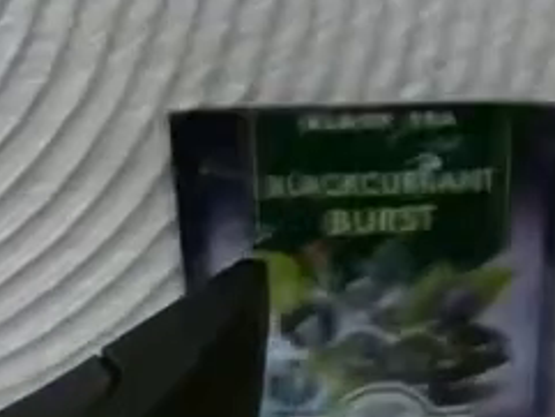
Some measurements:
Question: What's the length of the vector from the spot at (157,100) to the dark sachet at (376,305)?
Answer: 5.0 centimeters

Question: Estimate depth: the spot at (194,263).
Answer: 12.6 centimeters

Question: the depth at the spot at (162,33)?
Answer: 11.9 centimeters

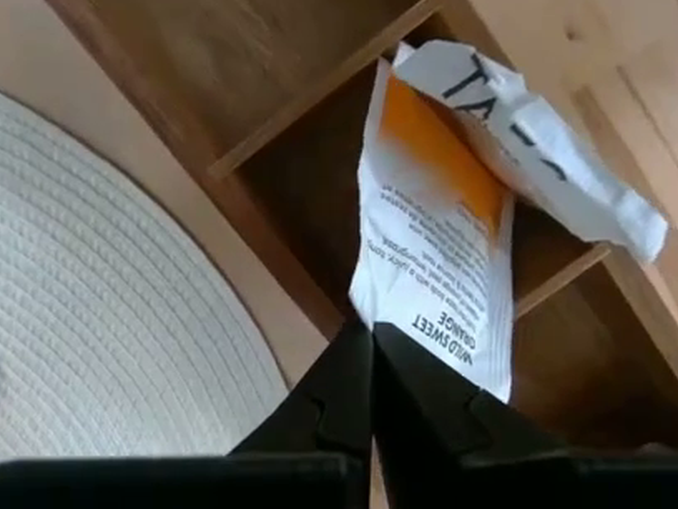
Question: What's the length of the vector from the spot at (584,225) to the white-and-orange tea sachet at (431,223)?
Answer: 3.2 centimeters

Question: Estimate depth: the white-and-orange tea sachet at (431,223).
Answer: 12.3 centimeters

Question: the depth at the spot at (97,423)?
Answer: 19.6 centimeters

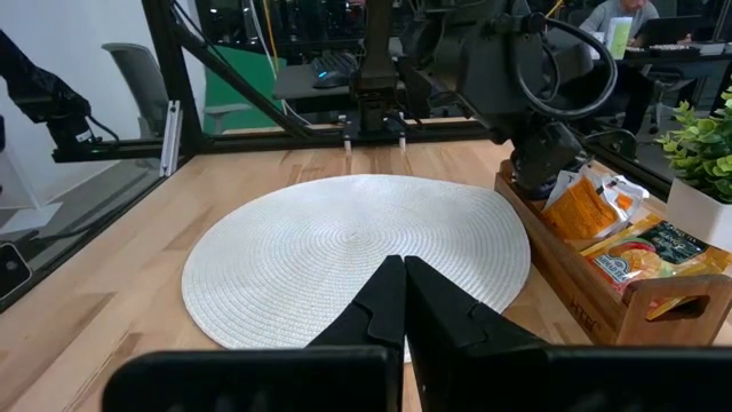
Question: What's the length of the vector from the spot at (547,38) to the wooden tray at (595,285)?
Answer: 21.5 centimeters

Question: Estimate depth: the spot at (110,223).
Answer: 49.2 centimeters

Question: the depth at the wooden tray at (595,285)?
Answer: 28.5 centimeters

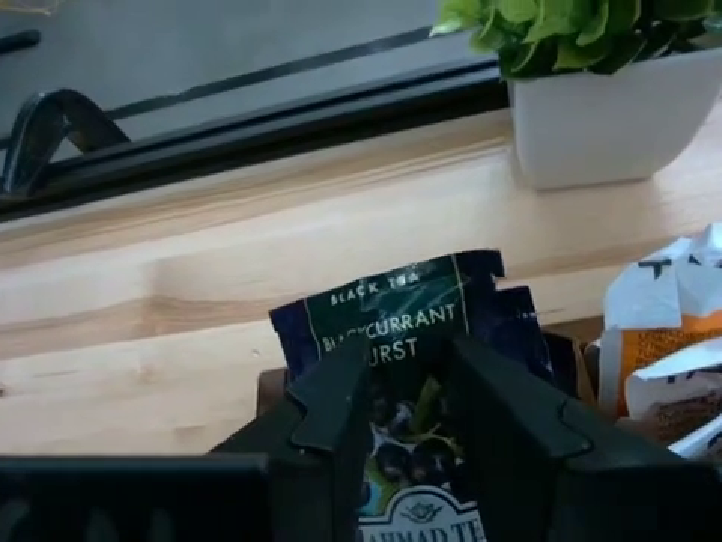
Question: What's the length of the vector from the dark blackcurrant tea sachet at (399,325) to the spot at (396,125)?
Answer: 17.1 centimeters

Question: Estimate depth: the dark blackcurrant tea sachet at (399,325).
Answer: 10.4 centimeters

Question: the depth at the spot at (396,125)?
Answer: 25.1 centimeters

